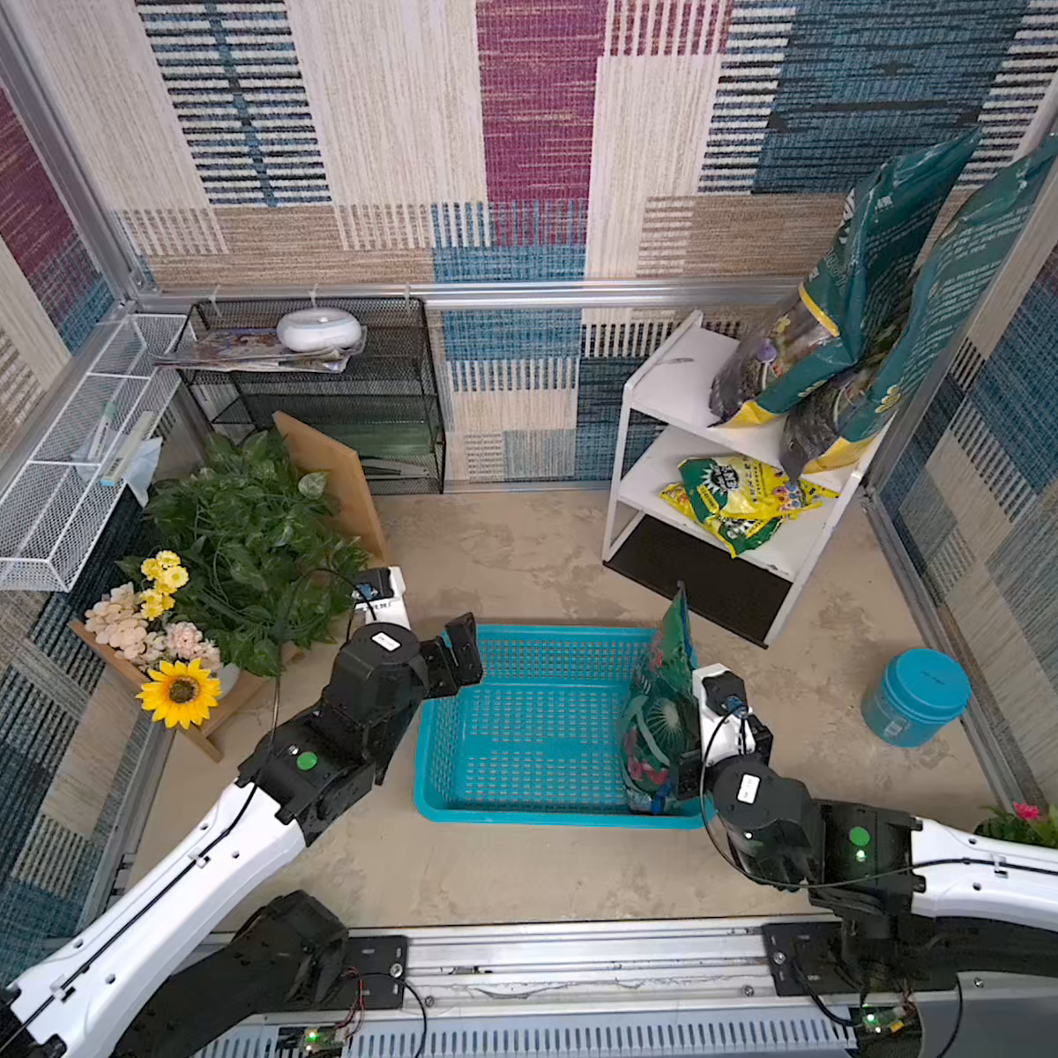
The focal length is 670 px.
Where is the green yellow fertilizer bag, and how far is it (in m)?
(741, 502), 0.898 m
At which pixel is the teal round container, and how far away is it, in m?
(922, 694), 0.837 m
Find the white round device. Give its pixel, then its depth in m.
(316, 328), 0.886 m
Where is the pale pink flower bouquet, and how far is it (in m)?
(118, 620), 0.758 m
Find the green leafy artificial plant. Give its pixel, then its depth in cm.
(254, 538), 82.7 cm
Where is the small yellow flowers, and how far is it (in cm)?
(166, 571), 71.2 cm
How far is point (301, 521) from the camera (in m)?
0.85
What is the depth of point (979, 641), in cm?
100.1
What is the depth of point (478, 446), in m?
1.21
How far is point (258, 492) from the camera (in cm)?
83.6
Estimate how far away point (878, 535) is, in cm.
116.6
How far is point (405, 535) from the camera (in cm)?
117.1
